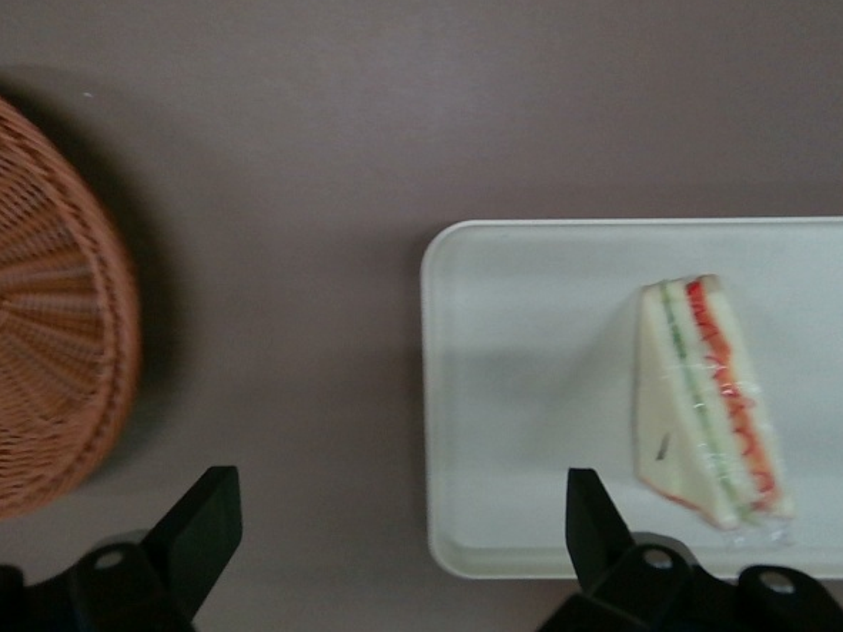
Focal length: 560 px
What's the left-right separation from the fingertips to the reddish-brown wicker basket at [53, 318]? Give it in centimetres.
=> 24.5 cm to the left
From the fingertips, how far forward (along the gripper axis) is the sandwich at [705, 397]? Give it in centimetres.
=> 14.3 cm
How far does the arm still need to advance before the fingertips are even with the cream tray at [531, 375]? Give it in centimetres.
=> 21.1 cm
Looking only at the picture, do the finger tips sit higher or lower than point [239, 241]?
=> lower
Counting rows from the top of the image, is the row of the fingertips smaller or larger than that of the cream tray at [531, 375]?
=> larger
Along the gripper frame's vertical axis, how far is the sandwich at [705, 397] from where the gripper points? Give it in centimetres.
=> 2.8 cm down
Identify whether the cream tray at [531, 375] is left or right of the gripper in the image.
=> right
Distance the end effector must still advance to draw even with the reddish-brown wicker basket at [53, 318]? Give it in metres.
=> 0.201 m
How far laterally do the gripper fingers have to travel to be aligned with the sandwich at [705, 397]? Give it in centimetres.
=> 15.7 cm to the right
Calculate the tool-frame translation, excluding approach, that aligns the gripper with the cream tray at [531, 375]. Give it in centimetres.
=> 7.0 cm to the right, then 3.7 cm down
